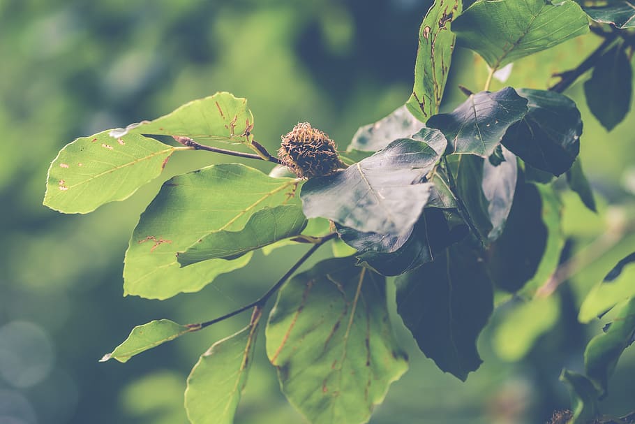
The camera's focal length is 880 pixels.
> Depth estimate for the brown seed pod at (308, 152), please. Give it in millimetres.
289 mm or so.
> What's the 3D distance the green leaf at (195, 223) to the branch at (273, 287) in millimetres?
I get 38 mm.
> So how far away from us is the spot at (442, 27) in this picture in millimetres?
Looks like 283 mm.
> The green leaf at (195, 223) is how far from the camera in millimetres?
Close to 296 mm.
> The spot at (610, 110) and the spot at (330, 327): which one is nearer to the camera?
Looks like the spot at (330, 327).
